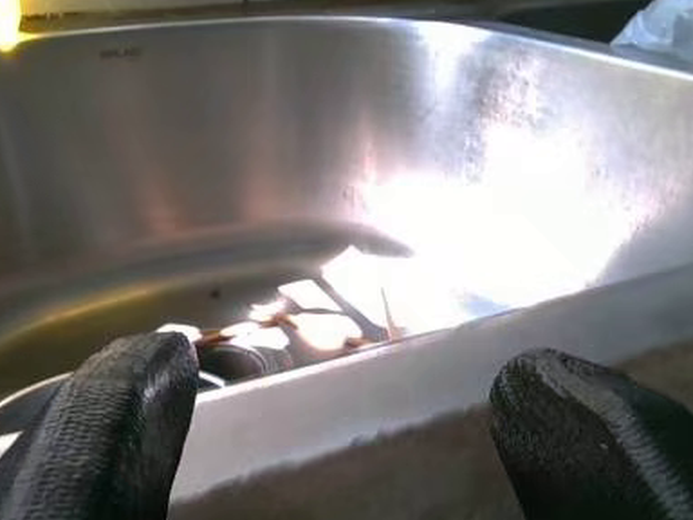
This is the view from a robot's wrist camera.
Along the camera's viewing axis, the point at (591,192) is 44.9 cm out.
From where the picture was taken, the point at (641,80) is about 42.1 cm away.
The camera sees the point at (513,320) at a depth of 15.5 cm.
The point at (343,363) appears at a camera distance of 14.0 cm.
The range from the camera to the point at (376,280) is 59.8 cm.
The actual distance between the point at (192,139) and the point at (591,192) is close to 30.4 cm.
